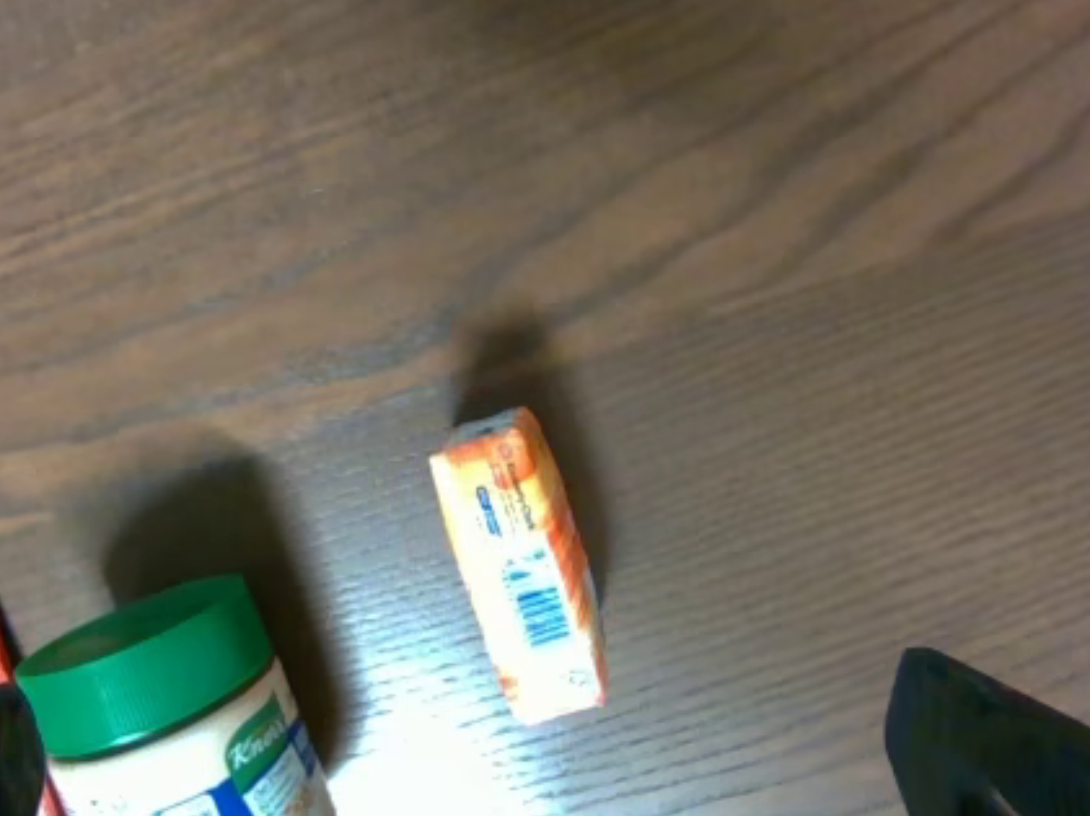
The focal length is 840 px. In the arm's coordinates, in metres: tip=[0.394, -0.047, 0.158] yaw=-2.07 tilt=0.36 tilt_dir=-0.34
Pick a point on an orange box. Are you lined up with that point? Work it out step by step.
Orange box: at (511, 527)
Going straight down, the gripper lands at: (472, 541)
Error right in the image ≈ 0.009 m
Error up in the image ≈ 0.004 m
Image right, in the arm's axes = (cos(yaw), sin(yaw)) = (cos(-2.07), sin(-2.07)) = (-0.479, -0.878)
Image up, in the arm's axes = (-sin(yaw), cos(yaw)) = (0.878, -0.479)
Move = error right × image right + error up × image up = 0.009 × (-0.479, -0.878) + 0.004 × (0.878, -0.479) = (-0.001, -0.010) m
Goal = tip + move = (0.394, -0.047) + (-0.001, -0.010) = (0.393, -0.057) m
Length of the move = √((-0.001)² + (-0.010)²) = 0.010 m
Lined up (within 0.02 m)? 0.010 < 0.02, so yes
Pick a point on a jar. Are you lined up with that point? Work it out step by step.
Jar: at (182, 762)
Going straight down, the gripper lands at: (472, 541)
Error right in the image ≈ -0.072 m
Error up in the image ≈ -0.056 m
Image right, in the arm's axes = (cos(yaw), sin(yaw)) = (cos(-2.07), sin(-2.07)) = (-0.479, -0.878)
Image up, in the arm's axes = (-sin(yaw), cos(yaw)) = (0.878, -0.479)
Move = error right × image right + error up × image up = -0.072 × (-0.479, -0.878) + (-0.056) × (0.878, -0.479) = (-0.015, 0.090) m
Goal = tip + move = (0.394, -0.047) + (-0.015, 0.090) = (0.379, 0.043) m
Length of the move = √((-0.015)² + 0.090²) = 0.091 m
Lined up (within 0.02 m)? 0.091 ≥ 0.02, so no
